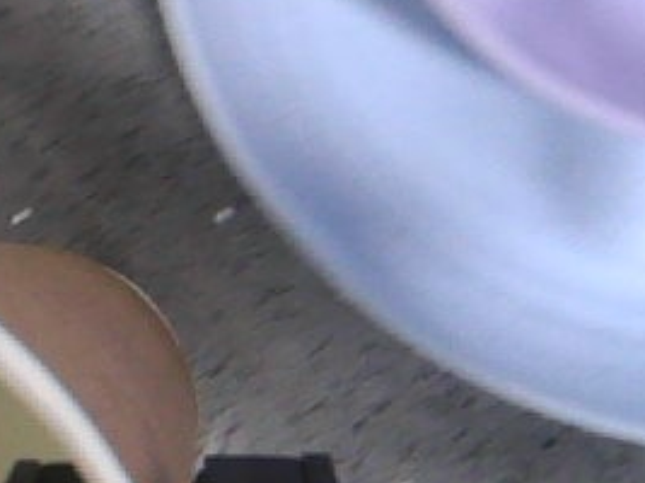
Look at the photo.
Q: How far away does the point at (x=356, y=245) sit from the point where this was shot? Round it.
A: 9 in
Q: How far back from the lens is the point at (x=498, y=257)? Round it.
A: 9 in
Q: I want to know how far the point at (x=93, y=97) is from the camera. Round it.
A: 10 in
